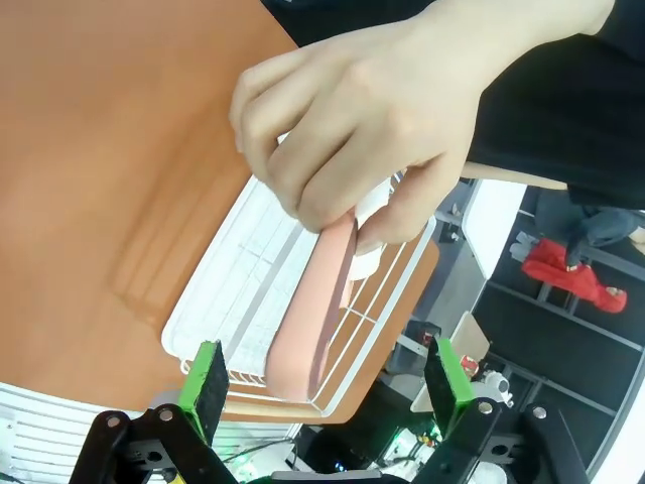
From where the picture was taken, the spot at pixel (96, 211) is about 362 millimeters away.
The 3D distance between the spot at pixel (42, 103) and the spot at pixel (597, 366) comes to 4968 millimeters.
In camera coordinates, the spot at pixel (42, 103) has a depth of 275 millimeters.
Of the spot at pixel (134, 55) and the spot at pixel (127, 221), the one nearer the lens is the spot at pixel (134, 55).
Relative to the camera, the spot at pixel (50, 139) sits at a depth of 297 millimeters.
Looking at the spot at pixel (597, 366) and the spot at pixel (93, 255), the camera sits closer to the spot at pixel (93, 255).
